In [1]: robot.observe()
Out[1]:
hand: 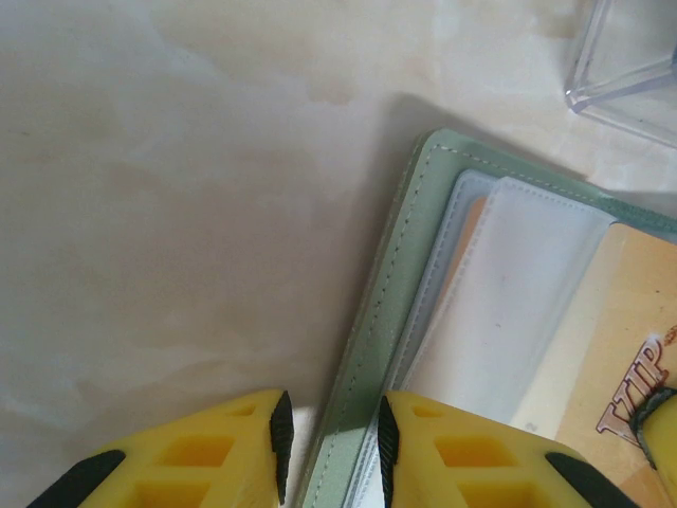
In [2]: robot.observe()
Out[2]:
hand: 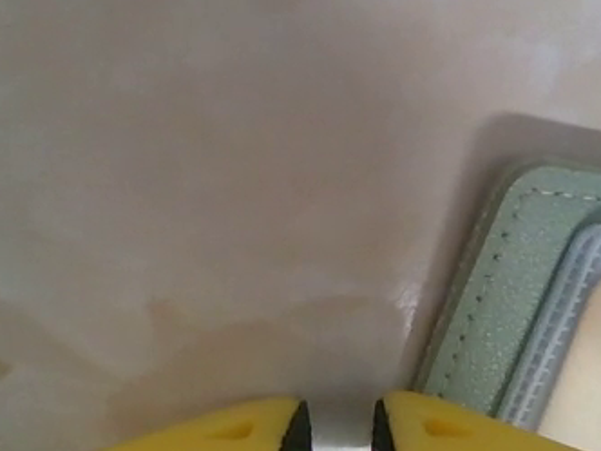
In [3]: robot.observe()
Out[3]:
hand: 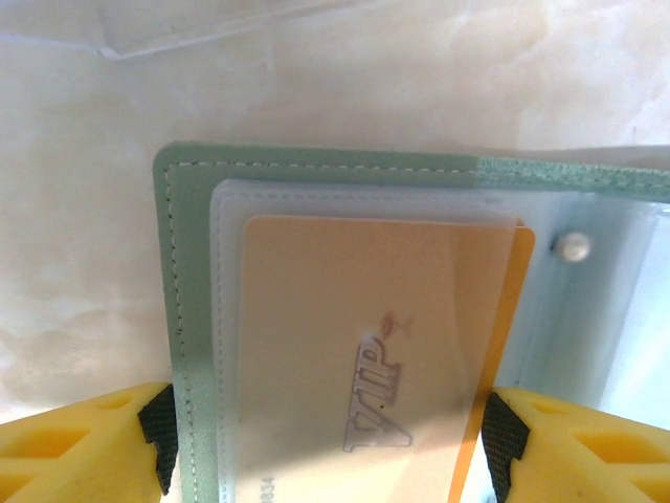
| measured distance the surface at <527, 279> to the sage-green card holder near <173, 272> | 74 mm |
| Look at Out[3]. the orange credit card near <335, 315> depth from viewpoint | 77 mm |
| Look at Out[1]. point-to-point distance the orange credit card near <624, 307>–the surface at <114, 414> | 128 mm |
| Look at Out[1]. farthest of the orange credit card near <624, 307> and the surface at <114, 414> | the orange credit card near <624, 307> |
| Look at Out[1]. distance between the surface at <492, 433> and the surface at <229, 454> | 43 mm |
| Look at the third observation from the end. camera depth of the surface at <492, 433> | 70 mm |
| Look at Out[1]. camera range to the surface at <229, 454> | 63 mm |
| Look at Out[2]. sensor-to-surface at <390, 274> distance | 89 mm |
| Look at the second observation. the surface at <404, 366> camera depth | 95 mm |
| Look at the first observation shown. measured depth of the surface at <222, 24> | 69 mm |
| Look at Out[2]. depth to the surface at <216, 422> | 82 mm |
